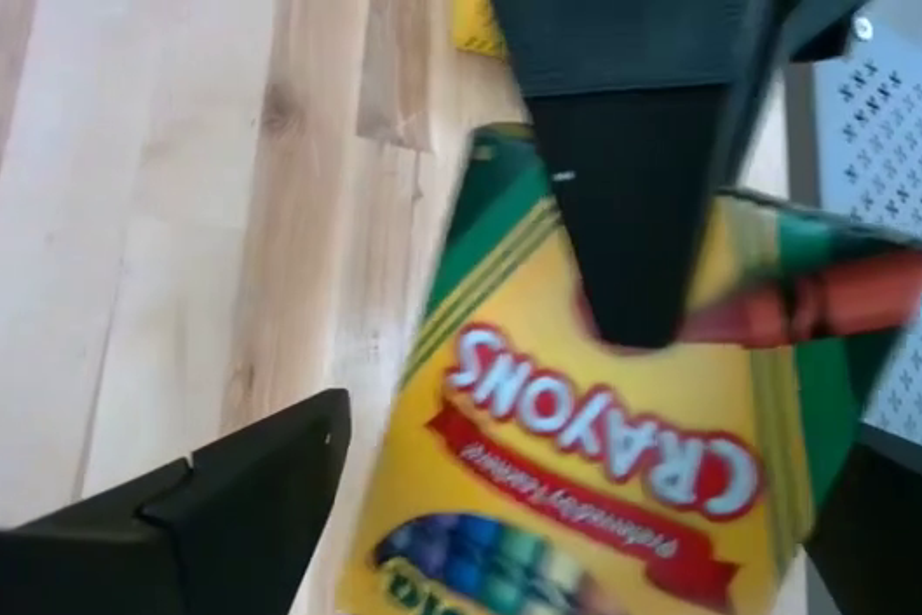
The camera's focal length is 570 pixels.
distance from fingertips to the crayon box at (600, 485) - 2.9 cm
